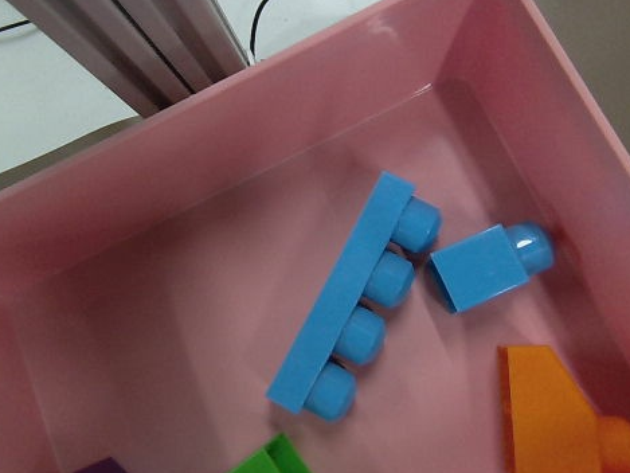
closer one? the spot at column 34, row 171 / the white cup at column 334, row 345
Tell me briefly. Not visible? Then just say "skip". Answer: skip
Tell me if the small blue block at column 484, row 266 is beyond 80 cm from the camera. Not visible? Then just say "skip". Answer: nope
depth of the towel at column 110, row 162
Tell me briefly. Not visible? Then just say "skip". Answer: skip
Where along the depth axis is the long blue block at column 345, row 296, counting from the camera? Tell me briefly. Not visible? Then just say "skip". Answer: Roughly 31.3 cm.
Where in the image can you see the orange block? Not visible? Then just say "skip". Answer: column 552, row 418
